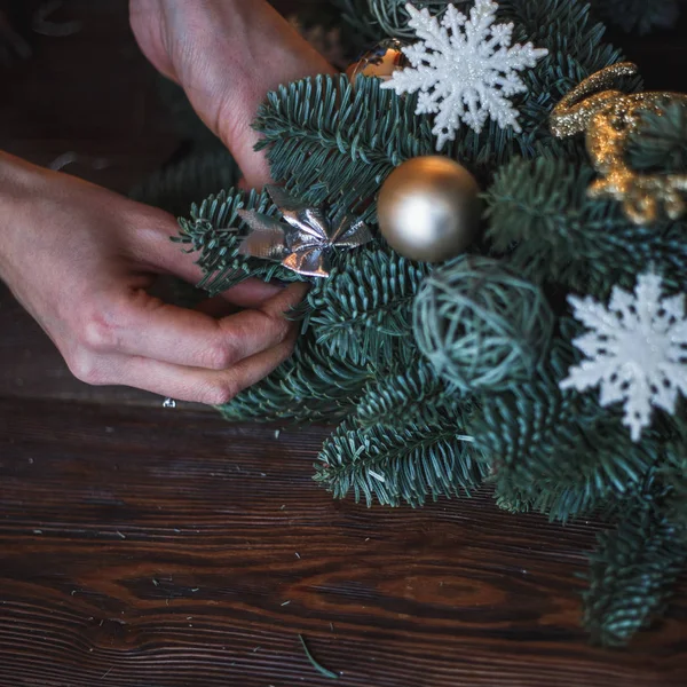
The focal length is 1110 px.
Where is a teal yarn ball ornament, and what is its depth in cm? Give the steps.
Pixel: (481, 324)
Edges: (423, 285), (537, 363)
Size in pixels = sqrt((537 - 423)**2 + (363 - 285)**2) = 138 px
True size ~ 4.4 cm
Depth = focal length * true size / size in pixels = 1110 * 4.4 / 138 = 35.4 cm
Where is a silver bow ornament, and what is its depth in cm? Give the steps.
Pixel: (300, 235)
Edges: (238, 215), (371, 239)
Size in pixels = sqrt((371 - 238)**2 + (239 - 215)**2) = 135 px
True size ~ 5.1 cm
Depth = focal length * true size / size in pixels = 1110 * 5.1 / 135 = 41.9 cm
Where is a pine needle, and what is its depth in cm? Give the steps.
Pixel: (315, 662)
Edges: (298, 636), (332, 679)
Size in pixels = sqrt((332 - 298)**2 + (679 - 636)**2) = 55 px
True size ~ 2.0 cm
Depth = focal length * true size / size in pixels = 1110 * 2.0 / 55 = 40.4 cm
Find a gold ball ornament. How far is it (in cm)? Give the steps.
Pixel: (429, 208)
Edges: (412, 259), (447, 158)
Size in pixels = sqrt((447 - 412)**2 + (259 - 158)**2) = 107 px
True size ~ 3.6 cm
Depth = focal length * true size / size in pixels = 1110 * 3.6 / 107 = 37.3 cm
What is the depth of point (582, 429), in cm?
36.8
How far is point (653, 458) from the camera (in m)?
0.375
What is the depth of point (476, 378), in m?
0.357
